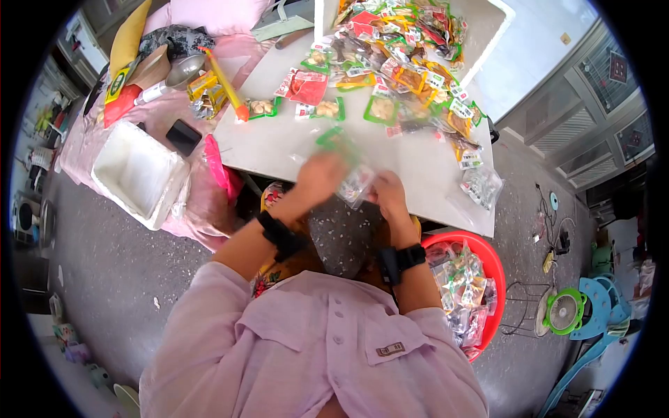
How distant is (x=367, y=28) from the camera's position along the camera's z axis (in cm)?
52.4

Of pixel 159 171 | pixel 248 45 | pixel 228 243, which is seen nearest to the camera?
pixel 228 243

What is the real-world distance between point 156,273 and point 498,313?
1.741 metres

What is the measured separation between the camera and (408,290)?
1.141 feet

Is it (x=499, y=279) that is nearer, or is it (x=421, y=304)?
(x=421, y=304)

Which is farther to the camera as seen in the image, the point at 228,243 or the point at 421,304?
the point at 421,304

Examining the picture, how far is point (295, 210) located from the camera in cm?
35.6

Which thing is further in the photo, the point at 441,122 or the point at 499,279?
the point at 499,279

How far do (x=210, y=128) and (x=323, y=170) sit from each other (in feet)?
1.377

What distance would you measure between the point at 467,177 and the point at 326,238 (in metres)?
0.604

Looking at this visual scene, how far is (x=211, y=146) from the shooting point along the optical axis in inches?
18.17

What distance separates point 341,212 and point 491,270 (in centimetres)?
75.8

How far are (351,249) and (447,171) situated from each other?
542 mm

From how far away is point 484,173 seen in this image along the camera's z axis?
482mm

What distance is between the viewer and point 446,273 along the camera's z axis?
0.718 m

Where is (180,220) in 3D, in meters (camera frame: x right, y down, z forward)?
(-0.413, 0.031, 0.459)

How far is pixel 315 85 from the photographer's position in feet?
1.651

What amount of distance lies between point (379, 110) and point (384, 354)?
1.750ft

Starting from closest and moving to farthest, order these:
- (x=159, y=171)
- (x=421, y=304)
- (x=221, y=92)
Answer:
(x=421, y=304) → (x=159, y=171) → (x=221, y=92)

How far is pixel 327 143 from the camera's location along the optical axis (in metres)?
0.460

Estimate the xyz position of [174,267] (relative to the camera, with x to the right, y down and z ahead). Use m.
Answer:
(-0.795, 0.289, 0.805)

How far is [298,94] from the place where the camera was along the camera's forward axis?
497mm

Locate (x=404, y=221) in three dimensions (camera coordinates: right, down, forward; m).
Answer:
(0.125, 0.021, 0.372)
